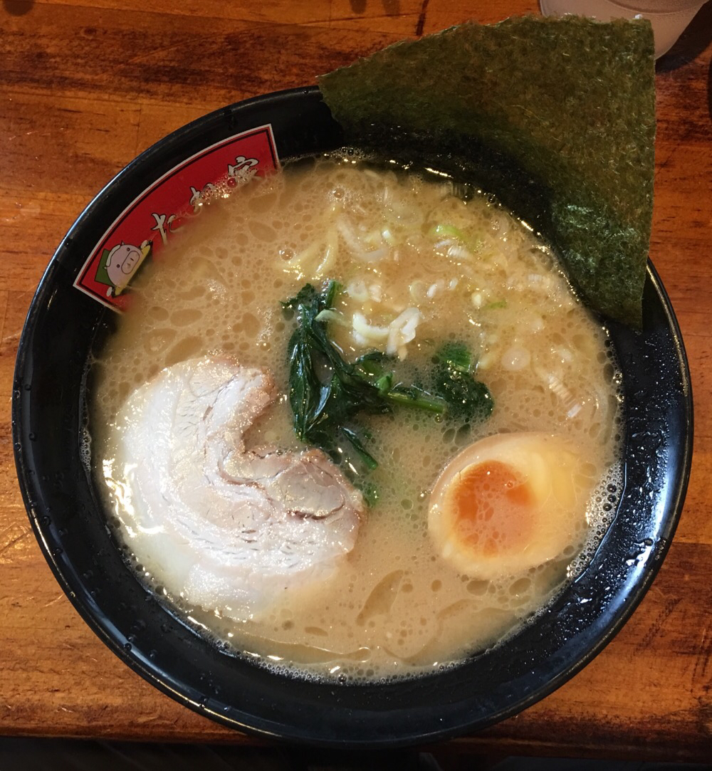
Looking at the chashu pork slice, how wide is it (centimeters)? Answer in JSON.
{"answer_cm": 8.5}
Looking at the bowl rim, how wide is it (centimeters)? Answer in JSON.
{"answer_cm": 19.5}
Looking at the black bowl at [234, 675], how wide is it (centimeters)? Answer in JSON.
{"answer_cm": 20.3}
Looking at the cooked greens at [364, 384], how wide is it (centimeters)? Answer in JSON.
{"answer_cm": 6.9}
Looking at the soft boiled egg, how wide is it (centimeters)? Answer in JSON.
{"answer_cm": 4.5}
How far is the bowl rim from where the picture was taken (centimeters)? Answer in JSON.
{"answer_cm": 28.0}
